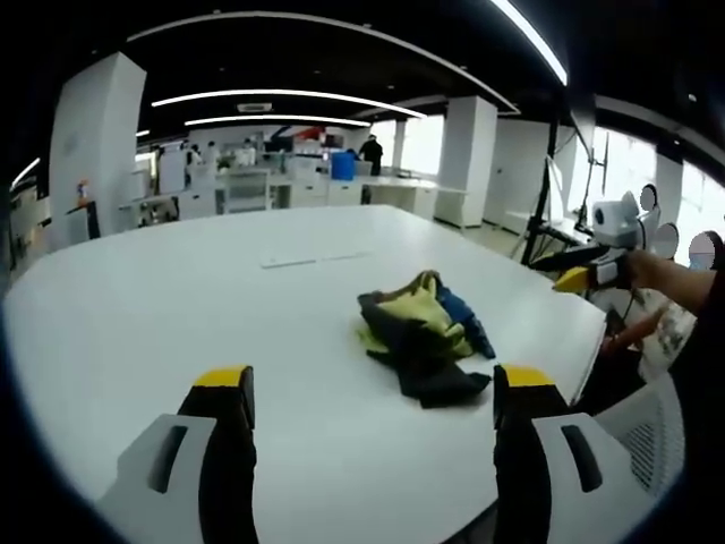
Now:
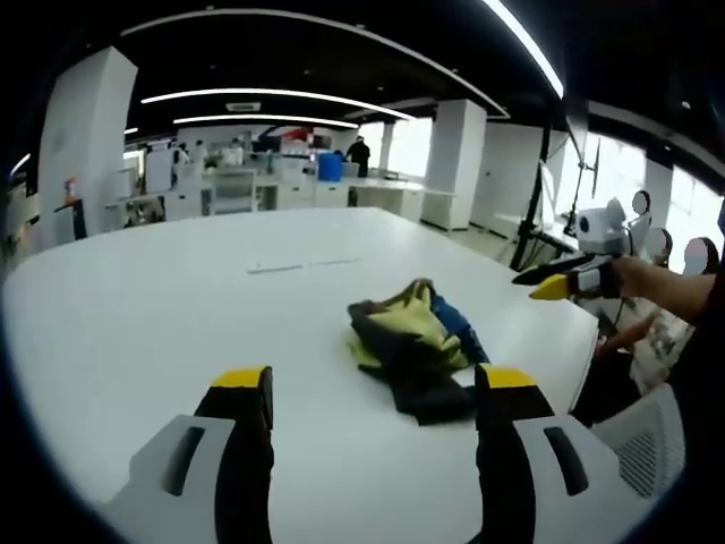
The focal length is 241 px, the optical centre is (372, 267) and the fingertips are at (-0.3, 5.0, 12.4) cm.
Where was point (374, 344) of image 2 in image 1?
[383, 332]
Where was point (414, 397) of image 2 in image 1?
[419, 382]
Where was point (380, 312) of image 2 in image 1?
[388, 300]
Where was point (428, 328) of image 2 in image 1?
[432, 314]
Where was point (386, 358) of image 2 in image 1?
[394, 345]
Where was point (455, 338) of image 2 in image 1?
[459, 326]
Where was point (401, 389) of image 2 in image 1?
[407, 374]
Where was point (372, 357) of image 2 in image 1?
[380, 344]
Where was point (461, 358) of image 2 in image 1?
[465, 346]
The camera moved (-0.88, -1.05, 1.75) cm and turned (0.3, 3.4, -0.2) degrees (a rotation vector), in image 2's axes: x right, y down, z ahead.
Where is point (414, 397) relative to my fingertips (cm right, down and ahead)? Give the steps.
In image 1: (419, 382)
Lens distortion: too large to triangulate
Estimated depth ≈ 24.7 cm
Right of the camera ≈ 4.8 cm
Down from the camera ≈ 15.1 cm
From the fingertips = (right, down, depth) - fingertips = (4.8, 15.1, 24.7) - (-0.3, 5.0, 12.4) = (5.1, 10.1, 12.3) cm
Would the fingertips close on that exact spot? no
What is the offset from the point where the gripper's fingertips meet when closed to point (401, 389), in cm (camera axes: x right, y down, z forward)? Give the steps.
In image 1: (407, 374)
Lens distortion: too large to triangulate
Estimated depth ≈ 26.0 cm
Right of the camera ≈ 3.5 cm
Down from the camera ≈ 14.6 cm
From the fingertips = (right, down, depth) - fingertips = (3.5, 14.6, 26.0) - (-0.3, 5.0, 12.4) = (3.8, 9.6, 13.6) cm
Would the fingertips close on that exact spot? no
